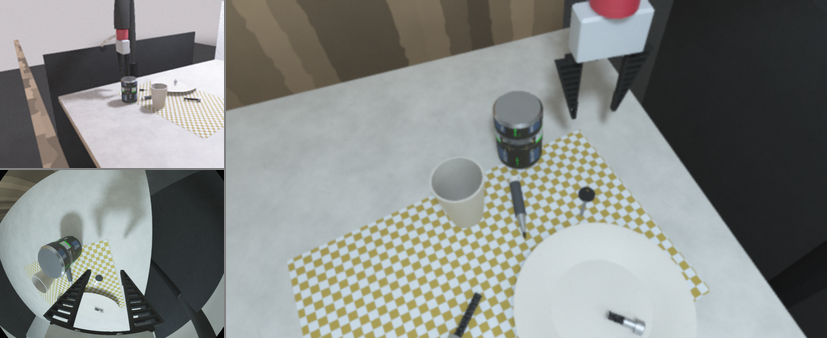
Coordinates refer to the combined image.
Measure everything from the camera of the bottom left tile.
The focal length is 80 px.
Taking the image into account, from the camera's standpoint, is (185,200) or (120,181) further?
(185,200)

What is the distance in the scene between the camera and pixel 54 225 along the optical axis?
204 mm

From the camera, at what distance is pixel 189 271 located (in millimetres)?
263

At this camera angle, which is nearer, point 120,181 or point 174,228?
point 120,181

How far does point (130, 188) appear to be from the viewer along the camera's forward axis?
0.170 m

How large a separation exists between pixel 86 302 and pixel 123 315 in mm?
227

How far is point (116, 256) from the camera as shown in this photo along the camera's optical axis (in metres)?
0.242

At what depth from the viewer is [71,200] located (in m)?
0.180

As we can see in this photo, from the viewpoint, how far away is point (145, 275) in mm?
267

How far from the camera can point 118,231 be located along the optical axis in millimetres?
215

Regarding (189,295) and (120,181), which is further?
(189,295)

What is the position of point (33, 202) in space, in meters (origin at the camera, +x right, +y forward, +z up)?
(-0.293, 0.164, 0.193)

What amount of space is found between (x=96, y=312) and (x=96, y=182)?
528mm

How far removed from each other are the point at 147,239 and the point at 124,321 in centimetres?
51.6

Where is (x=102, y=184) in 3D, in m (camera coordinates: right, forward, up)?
(-0.026, 0.167, 0.185)

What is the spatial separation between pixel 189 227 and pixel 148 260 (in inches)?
10.45

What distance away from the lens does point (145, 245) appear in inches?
9.00
